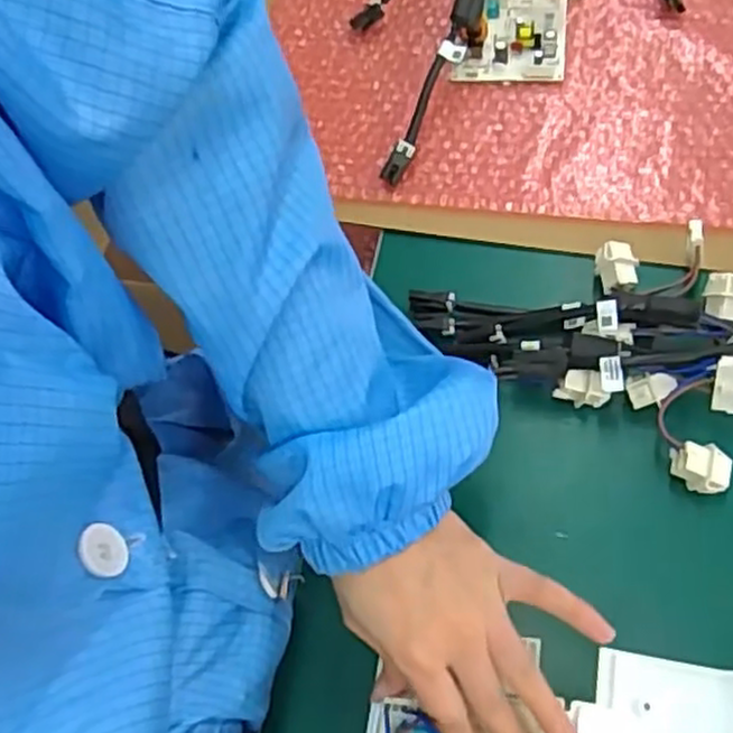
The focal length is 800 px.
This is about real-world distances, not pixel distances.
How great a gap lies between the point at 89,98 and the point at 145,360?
0.390ft

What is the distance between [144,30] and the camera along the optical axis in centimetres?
25.2

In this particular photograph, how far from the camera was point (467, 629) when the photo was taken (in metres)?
0.348

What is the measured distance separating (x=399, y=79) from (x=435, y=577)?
396 millimetres

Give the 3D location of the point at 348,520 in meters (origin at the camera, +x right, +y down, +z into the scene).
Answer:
(-0.005, 0.062, 0.330)

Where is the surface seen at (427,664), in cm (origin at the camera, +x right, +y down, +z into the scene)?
(2.8, 12.8, 35.0)

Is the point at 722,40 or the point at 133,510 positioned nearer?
the point at 133,510

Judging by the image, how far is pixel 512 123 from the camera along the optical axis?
1.880 feet

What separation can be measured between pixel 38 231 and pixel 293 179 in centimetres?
10.3

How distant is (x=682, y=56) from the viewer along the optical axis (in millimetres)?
577

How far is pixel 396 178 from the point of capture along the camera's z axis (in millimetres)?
563

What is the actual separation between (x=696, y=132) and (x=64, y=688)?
502mm

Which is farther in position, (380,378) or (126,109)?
(380,378)

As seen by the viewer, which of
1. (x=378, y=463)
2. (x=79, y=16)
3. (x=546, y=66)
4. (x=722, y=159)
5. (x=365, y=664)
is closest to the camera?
(x=79, y=16)

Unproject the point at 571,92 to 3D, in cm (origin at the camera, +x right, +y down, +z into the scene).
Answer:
(15.4, -20.5, 57.8)

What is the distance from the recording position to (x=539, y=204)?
0.540m

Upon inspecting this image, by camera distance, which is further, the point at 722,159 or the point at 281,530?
the point at 722,159

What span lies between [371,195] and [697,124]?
0.240 m

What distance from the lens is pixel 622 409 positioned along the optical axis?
473 mm

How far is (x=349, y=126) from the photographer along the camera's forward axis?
0.595 metres

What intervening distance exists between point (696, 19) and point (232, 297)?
48.4 cm

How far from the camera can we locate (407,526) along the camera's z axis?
1.157 feet

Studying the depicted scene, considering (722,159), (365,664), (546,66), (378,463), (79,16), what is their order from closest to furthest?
(79,16) → (378,463) → (365,664) → (722,159) → (546,66)
